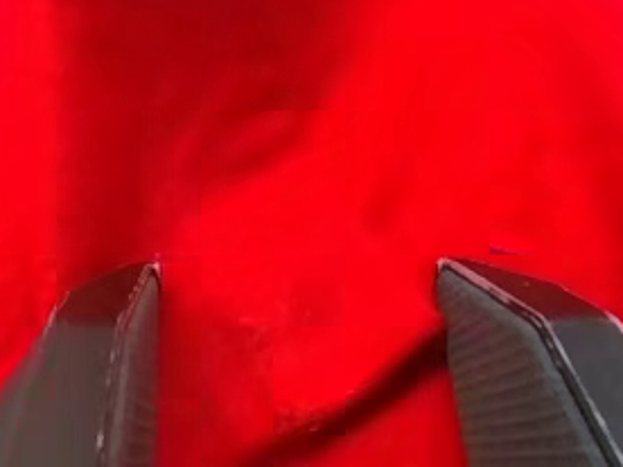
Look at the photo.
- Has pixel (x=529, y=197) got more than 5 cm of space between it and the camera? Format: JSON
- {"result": true}
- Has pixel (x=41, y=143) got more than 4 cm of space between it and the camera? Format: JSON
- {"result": true}
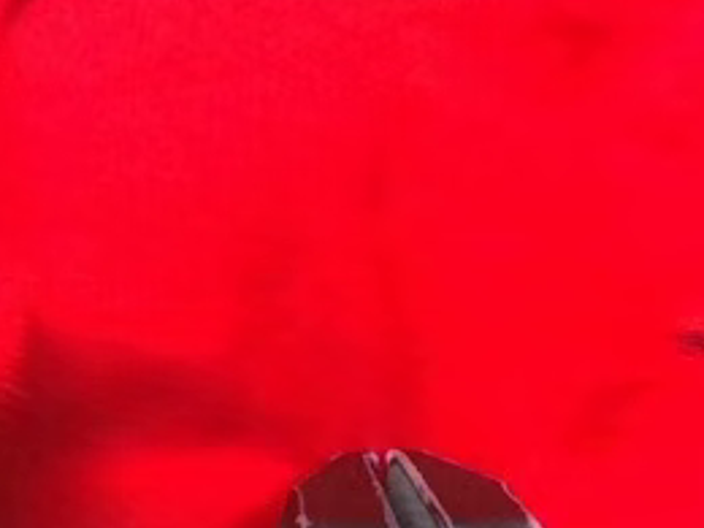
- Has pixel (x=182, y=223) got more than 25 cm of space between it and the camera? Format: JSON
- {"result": false}
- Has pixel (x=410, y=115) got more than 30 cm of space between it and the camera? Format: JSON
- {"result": false}
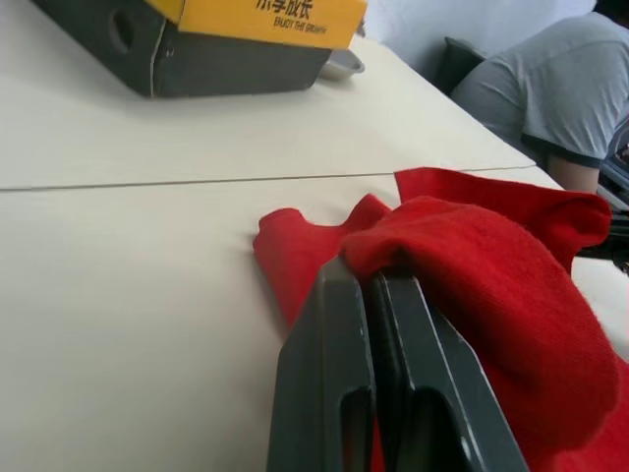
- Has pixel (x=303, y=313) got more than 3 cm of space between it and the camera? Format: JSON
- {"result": true}
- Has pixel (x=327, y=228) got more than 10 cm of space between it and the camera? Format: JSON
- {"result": true}
